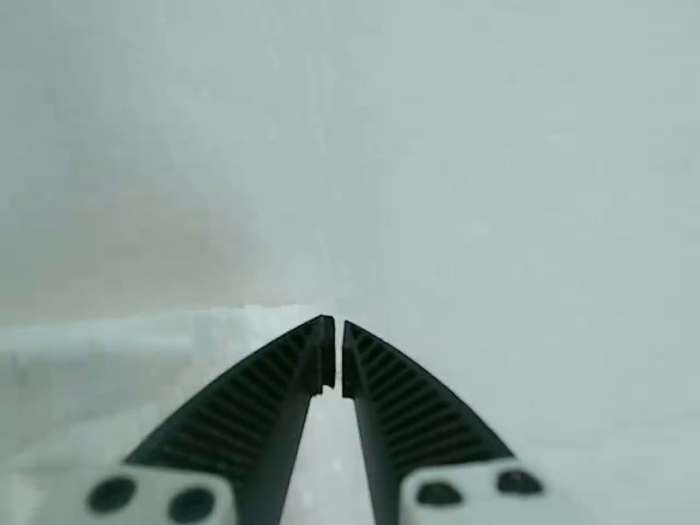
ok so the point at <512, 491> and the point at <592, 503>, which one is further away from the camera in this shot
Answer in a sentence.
That would be the point at <592, 503>.
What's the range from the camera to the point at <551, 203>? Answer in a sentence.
The camera is 190 mm from the point at <551, 203>.
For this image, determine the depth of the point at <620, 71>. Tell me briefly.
Maybe 185 mm.
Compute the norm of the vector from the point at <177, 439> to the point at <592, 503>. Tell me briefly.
approx 178 mm
